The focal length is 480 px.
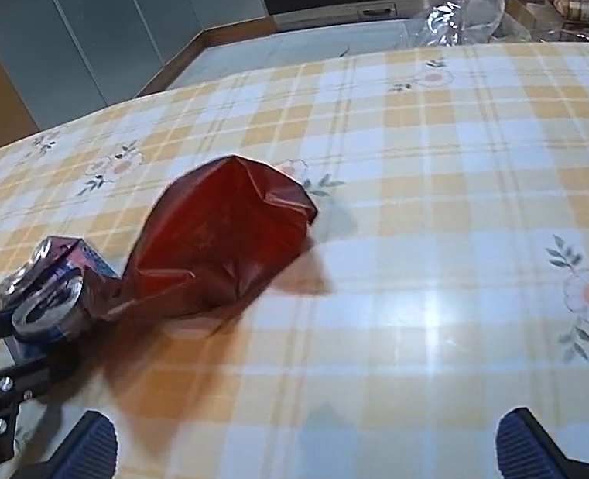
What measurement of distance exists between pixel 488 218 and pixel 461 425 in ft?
0.369

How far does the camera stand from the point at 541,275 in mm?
198

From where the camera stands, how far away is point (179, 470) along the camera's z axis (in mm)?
178

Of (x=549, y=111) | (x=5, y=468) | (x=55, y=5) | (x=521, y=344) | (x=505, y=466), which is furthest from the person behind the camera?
(x=55, y=5)

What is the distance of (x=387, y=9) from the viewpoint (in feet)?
5.761

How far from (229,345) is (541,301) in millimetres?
144

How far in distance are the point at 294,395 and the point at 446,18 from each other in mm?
1164

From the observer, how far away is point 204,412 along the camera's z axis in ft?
0.642

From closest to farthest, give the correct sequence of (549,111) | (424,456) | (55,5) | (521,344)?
(424,456), (521,344), (549,111), (55,5)

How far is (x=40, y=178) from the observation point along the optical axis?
428 mm

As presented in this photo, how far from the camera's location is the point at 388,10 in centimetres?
176.0

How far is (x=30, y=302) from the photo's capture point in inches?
9.38

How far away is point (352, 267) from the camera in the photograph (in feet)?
0.764

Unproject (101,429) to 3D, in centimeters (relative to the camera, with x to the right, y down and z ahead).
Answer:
(-4.6, 4.4, 9.9)

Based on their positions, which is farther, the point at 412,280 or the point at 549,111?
the point at 549,111

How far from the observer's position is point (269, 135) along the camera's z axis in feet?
1.130

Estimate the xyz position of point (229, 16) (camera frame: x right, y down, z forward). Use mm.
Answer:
(-290, -990, 1939)

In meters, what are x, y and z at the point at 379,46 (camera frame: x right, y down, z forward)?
(0.298, -0.694, 1.594)

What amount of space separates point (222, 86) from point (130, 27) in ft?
4.617

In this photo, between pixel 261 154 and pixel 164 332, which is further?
pixel 261 154

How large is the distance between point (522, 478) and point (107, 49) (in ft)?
5.604

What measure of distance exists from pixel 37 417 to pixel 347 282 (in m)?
0.181

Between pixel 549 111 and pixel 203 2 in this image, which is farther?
pixel 203 2
